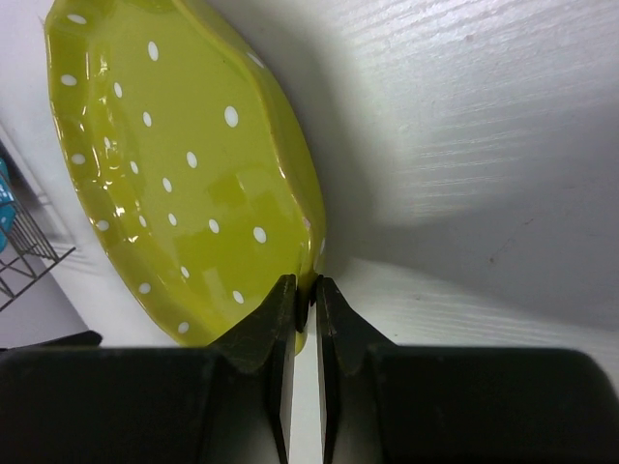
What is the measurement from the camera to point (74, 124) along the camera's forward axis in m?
0.23

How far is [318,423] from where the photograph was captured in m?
0.26

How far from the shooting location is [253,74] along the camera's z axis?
0.12 metres

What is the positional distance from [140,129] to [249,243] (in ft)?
0.29

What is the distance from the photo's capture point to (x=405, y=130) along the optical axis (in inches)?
4.56

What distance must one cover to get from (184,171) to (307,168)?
81 millimetres

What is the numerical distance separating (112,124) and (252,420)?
0.21 m

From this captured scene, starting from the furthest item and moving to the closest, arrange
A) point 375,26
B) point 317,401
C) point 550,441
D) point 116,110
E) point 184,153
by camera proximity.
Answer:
point 317,401 → point 116,110 → point 184,153 → point 375,26 → point 550,441

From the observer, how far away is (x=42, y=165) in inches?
14.41

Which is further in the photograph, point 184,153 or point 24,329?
point 24,329

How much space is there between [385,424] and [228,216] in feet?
0.50

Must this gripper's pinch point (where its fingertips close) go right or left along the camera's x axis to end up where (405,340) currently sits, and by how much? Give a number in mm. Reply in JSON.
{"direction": "right", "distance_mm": 43}

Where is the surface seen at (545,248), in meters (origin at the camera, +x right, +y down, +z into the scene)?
(0.068, 0.005, 0.107)

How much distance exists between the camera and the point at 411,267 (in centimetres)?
14.1

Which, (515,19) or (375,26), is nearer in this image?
(515,19)

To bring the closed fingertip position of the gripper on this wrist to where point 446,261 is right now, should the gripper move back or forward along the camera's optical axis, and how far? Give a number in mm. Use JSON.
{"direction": "back", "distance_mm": 19}

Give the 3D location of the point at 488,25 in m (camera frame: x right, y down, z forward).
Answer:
(0.043, -0.049, 0.089)

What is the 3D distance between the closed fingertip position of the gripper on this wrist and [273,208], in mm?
33

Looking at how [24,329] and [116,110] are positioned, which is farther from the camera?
[24,329]

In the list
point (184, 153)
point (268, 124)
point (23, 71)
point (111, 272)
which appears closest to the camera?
point (268, 124)

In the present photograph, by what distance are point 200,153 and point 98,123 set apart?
0.10 m

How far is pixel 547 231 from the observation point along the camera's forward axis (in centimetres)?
10.4

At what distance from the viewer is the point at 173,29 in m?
0.15

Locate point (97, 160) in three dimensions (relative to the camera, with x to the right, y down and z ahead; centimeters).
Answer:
(-13.0, -4.3, 23.6)

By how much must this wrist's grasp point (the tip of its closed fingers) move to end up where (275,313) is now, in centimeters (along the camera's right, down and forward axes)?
(-0.8, 0.1, -4.7)

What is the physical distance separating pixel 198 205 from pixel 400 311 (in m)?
0.11

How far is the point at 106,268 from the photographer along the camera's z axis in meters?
0.40
